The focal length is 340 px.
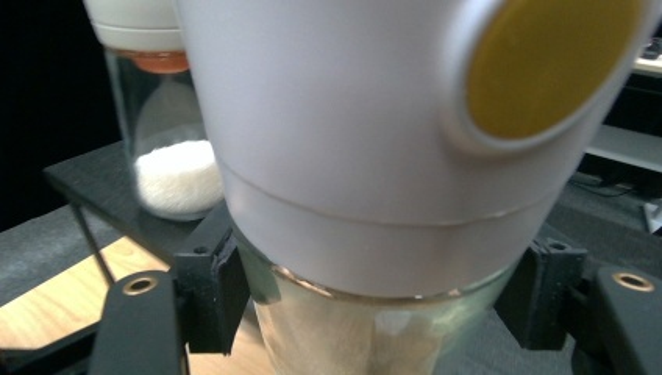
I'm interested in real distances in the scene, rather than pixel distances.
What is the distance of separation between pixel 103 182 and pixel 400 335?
0.224m

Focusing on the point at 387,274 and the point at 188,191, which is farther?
the point at 188,191

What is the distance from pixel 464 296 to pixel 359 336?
21mm

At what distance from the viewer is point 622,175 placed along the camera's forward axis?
5.777ft

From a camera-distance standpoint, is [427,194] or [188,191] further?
[188,191]

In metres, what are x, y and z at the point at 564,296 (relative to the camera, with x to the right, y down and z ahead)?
(0.050, 0.023, 0.072)

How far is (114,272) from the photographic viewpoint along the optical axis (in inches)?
15.72

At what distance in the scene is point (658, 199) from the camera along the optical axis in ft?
5.524

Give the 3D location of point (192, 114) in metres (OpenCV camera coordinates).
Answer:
(-0.070, -0.037, 0.172)

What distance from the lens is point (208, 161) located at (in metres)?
0.183

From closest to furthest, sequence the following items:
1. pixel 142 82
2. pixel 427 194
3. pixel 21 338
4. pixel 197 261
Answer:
1. pixel 427 194
2. pixel 197 261
3. pixel 142 82
4. pixel 21 338

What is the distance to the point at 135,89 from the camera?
16.2 centimetres

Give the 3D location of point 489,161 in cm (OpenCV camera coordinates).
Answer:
(2.0, -0.3, 4.2)

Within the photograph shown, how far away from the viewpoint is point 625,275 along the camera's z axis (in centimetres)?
6.5

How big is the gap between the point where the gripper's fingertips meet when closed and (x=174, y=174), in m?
0.114

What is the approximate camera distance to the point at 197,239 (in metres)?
0.073

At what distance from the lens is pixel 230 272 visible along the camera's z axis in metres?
0.072

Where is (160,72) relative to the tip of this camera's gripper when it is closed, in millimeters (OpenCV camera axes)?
(-88, -60, 45)

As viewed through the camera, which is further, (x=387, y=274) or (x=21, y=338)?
(x=21, y=338)

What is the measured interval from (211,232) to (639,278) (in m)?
0.087

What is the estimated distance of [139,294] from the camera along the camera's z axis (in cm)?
6.0

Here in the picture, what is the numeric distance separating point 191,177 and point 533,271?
6.36 inches

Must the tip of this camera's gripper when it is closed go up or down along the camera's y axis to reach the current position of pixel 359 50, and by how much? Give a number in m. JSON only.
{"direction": "up", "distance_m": 0.020}

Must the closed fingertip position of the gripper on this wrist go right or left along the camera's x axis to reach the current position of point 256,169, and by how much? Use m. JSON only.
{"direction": "left", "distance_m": 0.019}

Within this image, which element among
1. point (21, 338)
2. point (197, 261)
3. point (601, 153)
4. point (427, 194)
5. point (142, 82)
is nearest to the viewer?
point (427, 194)

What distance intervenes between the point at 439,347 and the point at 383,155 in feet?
0.165
